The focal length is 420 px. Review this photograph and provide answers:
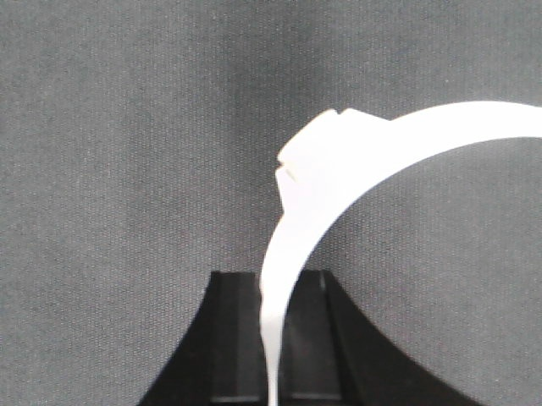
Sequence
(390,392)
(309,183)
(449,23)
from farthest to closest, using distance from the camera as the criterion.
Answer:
(449,23) > (309,183) > (390,392)

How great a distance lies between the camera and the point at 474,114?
9.8 centimetres

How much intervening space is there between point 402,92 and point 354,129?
158mm

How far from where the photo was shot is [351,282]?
9.95 inches

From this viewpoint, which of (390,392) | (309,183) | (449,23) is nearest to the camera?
(390,392)

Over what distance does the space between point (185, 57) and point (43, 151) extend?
0.345 feet

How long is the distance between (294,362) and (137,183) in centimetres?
19.6

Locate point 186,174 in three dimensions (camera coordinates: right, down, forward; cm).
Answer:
(-5.1, -0.9, 25.7)

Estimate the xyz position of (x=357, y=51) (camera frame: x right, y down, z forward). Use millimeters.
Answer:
(52, -82, 251)

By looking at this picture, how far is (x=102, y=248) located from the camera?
26.0 cm

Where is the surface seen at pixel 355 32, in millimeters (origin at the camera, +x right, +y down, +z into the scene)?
(51, -93, 251)

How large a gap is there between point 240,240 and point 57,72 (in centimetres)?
15.3

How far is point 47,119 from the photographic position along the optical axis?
10.26 inches

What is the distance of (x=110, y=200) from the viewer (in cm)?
26.0

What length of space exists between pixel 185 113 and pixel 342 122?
151 millimetres

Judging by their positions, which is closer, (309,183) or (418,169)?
(309,183)

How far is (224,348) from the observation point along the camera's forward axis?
0.087 m

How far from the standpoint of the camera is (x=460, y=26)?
24.9 cm

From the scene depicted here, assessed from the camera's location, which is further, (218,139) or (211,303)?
(218,139)

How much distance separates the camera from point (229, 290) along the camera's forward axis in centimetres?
10.6

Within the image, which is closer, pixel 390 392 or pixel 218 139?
pixel 390 392

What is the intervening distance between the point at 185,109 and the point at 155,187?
51 mm

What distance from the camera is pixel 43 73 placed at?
26.0cm
